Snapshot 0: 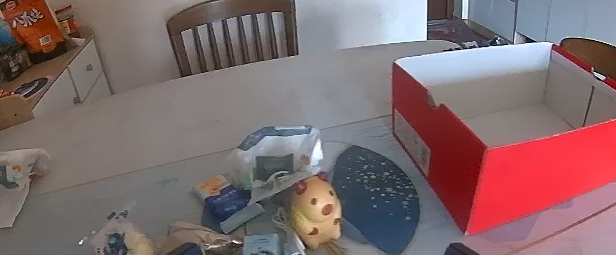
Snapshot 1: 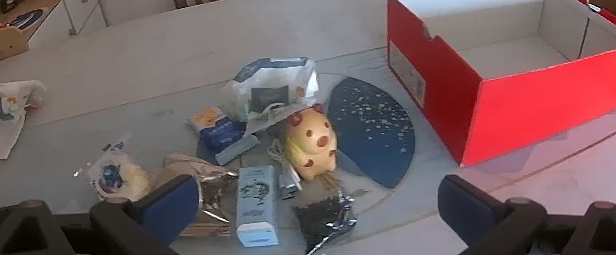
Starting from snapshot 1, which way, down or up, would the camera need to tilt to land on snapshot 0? up
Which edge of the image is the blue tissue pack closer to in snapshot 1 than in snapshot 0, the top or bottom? top
